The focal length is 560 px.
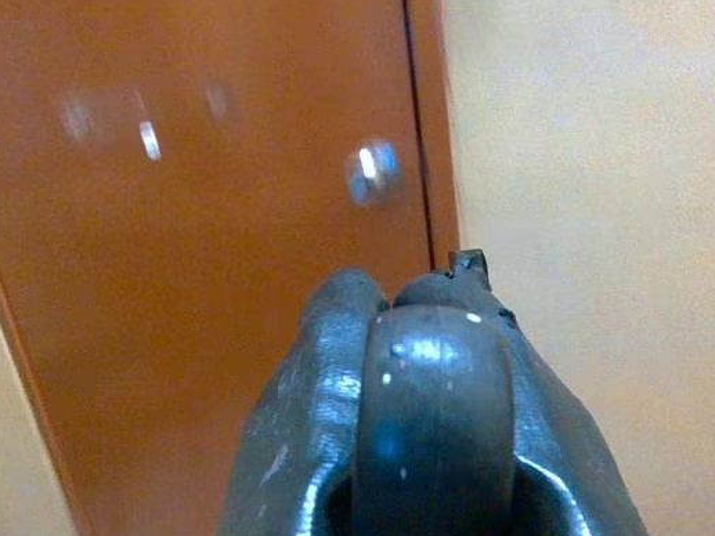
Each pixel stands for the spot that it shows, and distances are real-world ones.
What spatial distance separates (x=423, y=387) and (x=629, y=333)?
0.64m

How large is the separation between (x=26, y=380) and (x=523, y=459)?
114.5 centimetres

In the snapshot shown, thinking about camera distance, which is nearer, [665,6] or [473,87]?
[665,6]

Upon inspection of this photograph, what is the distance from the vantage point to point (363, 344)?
0.07 meters

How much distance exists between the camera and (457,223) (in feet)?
2.10

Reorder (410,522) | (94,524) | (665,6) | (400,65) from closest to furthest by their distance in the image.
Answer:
(410,522) → (665,6) → (400,65) → (94,524)

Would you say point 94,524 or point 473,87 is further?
point 94,524

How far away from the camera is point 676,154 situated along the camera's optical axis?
0.55 meters

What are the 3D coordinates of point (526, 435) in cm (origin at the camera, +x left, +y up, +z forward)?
(-1.8, -1.8, 6.0)

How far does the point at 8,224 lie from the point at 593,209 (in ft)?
2.93

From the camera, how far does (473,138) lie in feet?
2.08

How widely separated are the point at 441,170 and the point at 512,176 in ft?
0.26

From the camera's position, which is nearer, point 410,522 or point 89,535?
point 410,522

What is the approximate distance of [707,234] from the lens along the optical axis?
56.0 centimetres

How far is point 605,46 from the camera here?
0.55 m

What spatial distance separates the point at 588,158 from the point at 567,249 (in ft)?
0.33

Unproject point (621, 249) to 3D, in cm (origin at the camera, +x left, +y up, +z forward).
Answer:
(-28.2, 2.0, 59.4)

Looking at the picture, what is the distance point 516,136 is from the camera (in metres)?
0.61

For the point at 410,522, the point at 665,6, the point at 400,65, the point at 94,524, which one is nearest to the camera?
the point at 410,522

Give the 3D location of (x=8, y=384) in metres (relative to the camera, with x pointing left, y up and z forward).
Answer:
(0.639, -0.214, 1.036)

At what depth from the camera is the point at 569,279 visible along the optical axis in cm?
62.5

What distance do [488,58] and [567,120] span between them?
109 millimetres

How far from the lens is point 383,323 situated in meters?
0.06
